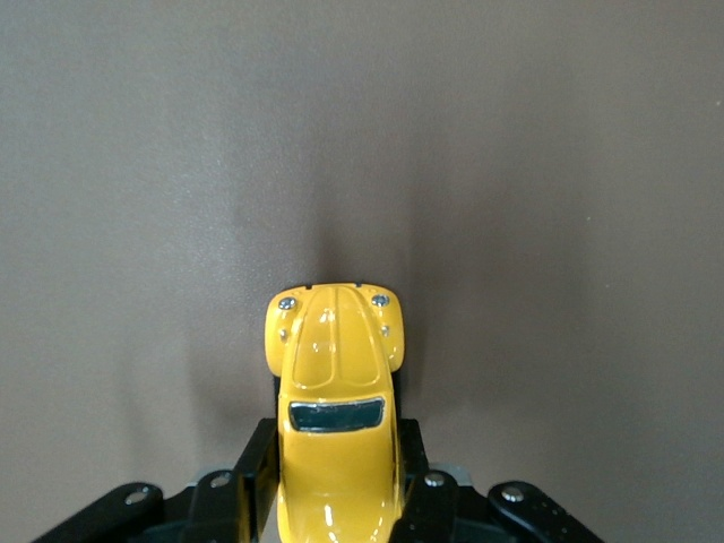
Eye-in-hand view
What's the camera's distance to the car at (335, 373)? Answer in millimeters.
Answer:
133
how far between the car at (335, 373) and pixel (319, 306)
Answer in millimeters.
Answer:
21
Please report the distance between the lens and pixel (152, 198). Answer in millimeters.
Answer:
144
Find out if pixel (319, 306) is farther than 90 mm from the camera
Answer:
Yes.
